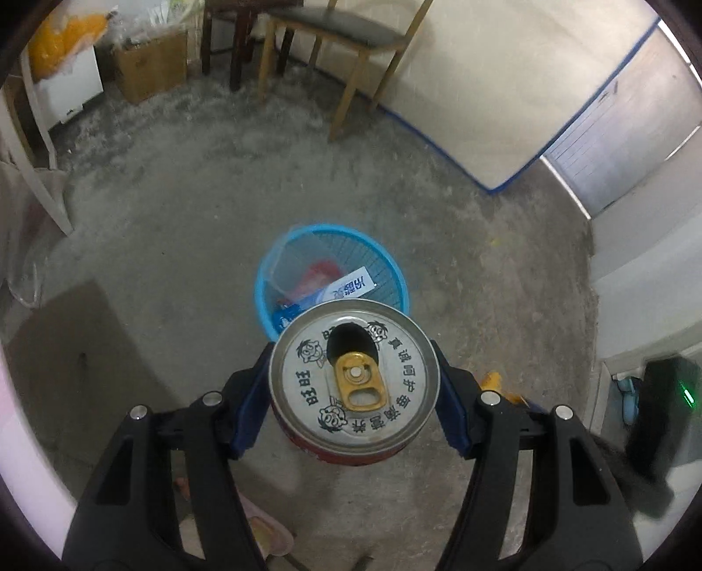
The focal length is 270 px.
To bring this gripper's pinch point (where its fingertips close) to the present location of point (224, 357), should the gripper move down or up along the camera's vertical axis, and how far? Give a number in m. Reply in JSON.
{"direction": "down", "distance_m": 0.133}

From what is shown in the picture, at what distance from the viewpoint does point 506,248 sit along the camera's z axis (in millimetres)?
956

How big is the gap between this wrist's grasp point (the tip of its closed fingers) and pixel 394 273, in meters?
0.353

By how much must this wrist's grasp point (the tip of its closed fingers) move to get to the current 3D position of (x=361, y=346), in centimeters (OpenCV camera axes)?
(0.4, -1.0, -3.4)

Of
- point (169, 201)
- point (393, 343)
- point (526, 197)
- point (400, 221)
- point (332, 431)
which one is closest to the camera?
point (332, 431)

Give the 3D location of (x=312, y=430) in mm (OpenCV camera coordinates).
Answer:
(-13, 50, 78)

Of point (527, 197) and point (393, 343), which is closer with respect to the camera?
point (393, 343)

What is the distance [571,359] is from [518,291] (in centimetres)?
49.0

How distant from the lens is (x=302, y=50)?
3.186 feet

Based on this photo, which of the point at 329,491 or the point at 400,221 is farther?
the point at 400,221

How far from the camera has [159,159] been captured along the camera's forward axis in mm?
630

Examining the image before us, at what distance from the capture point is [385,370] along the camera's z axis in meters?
0.094

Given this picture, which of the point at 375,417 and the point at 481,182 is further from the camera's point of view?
the point at 481,182

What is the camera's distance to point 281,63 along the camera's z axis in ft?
3.007

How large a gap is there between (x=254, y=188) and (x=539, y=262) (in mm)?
1196

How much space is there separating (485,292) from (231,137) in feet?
3.254

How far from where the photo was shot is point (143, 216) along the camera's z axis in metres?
0.558

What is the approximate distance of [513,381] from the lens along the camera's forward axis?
729 mm

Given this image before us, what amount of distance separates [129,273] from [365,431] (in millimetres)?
698

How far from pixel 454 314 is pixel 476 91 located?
854mm

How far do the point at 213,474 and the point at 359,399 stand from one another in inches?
2.11

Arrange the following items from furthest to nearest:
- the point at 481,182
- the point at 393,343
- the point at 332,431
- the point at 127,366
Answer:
1. the point at 481,182
2. the point at 127,366
3. the point at 393,343
4. the point at 332,431

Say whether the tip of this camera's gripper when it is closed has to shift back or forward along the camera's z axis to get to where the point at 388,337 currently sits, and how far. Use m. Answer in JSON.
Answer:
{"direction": "back", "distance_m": 0.027}

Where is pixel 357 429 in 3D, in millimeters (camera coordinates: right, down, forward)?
(2, 50, 79)

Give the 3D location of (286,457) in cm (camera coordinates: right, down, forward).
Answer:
(-14.1, 38.2, 47.8)

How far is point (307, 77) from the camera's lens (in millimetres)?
1015

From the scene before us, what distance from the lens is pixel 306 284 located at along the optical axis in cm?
49.6
